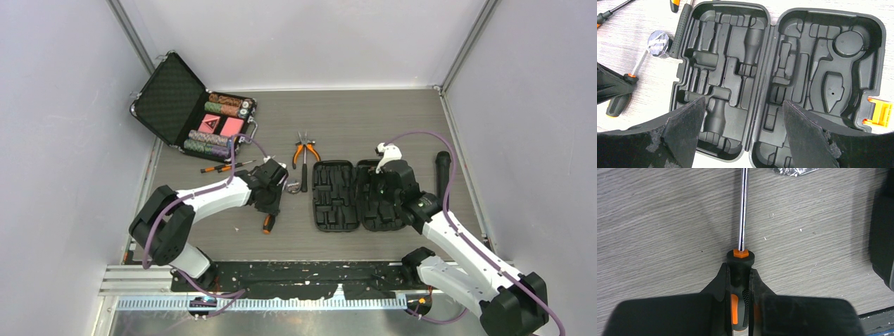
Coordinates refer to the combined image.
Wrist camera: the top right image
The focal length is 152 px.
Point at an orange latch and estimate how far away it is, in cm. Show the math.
Pixel: (880, 112)
Edges: (875, 124), (880, 100)
Size in the image = sqrt((880 - 875)^2 + (124 - 100)^2) = 25 px
Physical size: about 3.6 cm
Distance = focal length * physical size / size in the image = 152 * 3.6 / 25 = 21.9 cm
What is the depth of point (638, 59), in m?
0.328
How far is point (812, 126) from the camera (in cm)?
8.3
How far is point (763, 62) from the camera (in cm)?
23.3
